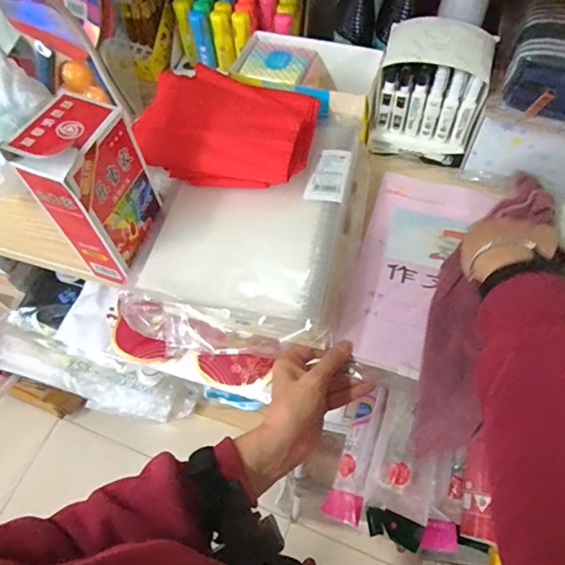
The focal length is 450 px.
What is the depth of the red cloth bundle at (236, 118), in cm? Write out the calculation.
Endpoints: (139, 115), (307, 164)
Actual size ≈ 20.5 cm
Size in the image = √((307 − 139)² + (164 − 115)²) = 175 px
Distance = focal length × actual size ÷ size in the image = 450 × 20.5 ÷ 175 = 52.7 cm
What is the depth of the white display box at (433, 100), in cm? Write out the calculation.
Endpoints: (443, 17), (417, 156)
Actual size ≈ 17.5 cm
Size in the image = √((443 − 417)² + (156 − 17)²) = 141 px
Distance = focal length × actual size ÷ size in the image = 450 × 17.5 ÷ 141 = 55.9 cm
